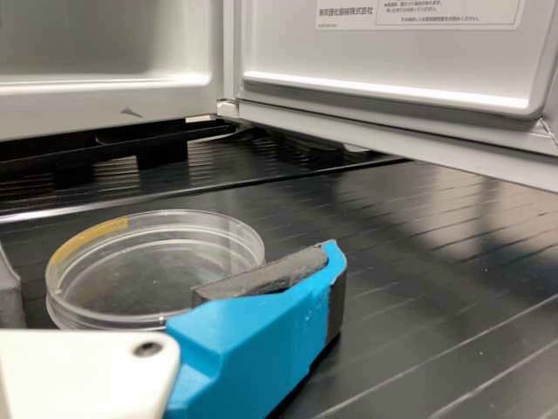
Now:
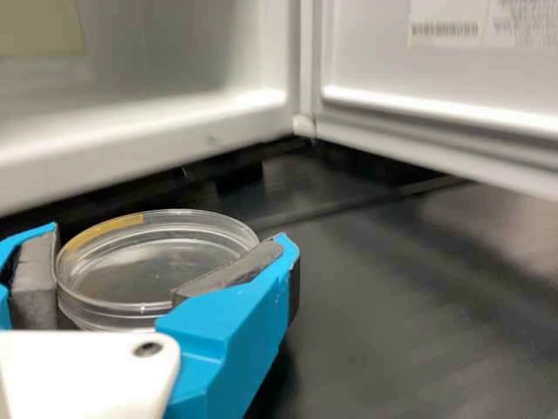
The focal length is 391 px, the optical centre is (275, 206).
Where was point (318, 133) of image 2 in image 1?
[241, 114]
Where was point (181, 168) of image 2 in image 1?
[94, 136]
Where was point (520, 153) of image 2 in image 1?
[409, 121]
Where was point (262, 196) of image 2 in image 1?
[187, 171]
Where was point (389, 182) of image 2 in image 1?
[307, 161]
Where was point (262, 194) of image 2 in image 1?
[186, 169]
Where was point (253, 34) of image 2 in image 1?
[177, 16]
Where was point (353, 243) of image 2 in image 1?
[266, 207]
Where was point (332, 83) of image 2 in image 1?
[252, 65]
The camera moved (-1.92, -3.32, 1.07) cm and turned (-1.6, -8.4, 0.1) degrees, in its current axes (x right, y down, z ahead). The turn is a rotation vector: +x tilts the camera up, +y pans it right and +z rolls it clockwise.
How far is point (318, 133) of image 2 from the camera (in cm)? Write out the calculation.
Same point in image 1: (241, 114)
Lens distortion: small
Corrected for the turn = (241, 114) rotated by (1.6, 8.4, -0.1) degrees = (298, 103)
Shift in y = 103 - 133 = -30 px
Pixels from centre = 103 - 206 = -103 px
Depth = (focal length × move down - pixels from centre × move ahead) / shift = (391 × (-3.32) - (-103) × 1.07) / (-30) = (-1298.12 - (-110.21)) / (-30) = -1187.91 / (-30) = 39.6 cm
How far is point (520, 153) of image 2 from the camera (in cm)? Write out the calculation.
Same point in image 1: (409, 121)
Lens distortion: small
Corrected for the turn = (409, 121) rotated by (1.6, 8.4, -0.1) degrees = (478, 103)
Shift in y = 103 - 153 = -50 px
Pixels from centre = 103 - 206 = -103 px
Depth = (focal length × move down - pixels from centre × move ahead) / shift = (391 × (-3.32) - (-103) × 1.07) / (-50) = (-1298.12 - (-110.21)) / (-50) = -1187.91 / (-50) = 23.8 cm
